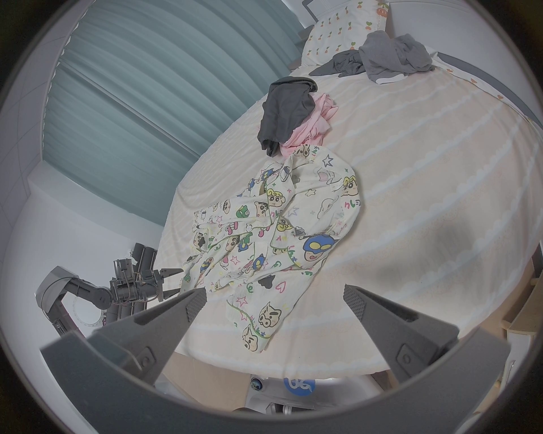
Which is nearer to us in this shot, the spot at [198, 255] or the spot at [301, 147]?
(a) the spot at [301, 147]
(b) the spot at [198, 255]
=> (a)
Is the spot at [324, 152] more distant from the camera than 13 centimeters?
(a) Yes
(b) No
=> (a)
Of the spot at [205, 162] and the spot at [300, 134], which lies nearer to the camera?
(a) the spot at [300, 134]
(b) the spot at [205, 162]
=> (a)
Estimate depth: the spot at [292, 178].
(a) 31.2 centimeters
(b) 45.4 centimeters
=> (a)
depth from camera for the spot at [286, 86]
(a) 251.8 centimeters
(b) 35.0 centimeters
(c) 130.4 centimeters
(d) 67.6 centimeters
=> (b)
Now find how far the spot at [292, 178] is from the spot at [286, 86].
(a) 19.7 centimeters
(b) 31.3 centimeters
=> (b)
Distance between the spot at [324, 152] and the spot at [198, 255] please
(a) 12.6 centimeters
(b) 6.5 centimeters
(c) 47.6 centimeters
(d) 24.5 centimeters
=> (c)
